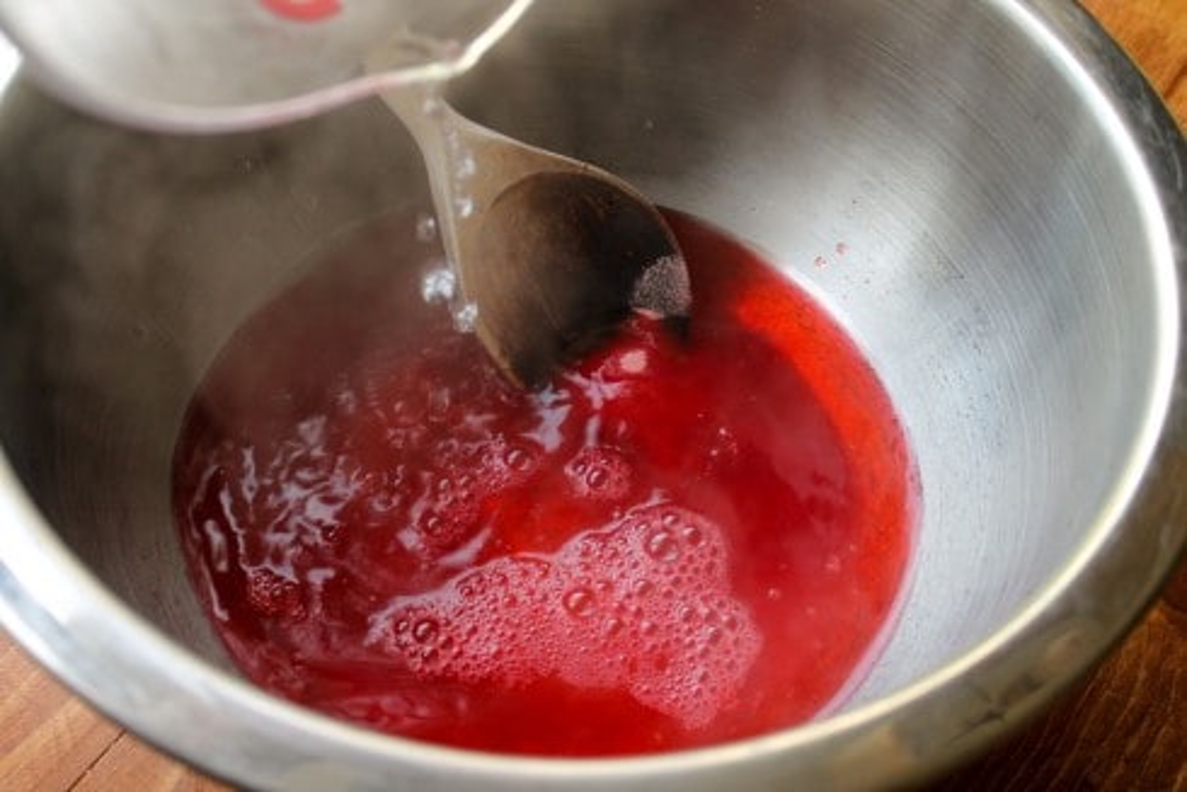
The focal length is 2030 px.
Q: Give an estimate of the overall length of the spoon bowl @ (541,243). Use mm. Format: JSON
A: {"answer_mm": 85}
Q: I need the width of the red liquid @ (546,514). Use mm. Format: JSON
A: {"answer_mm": 159}
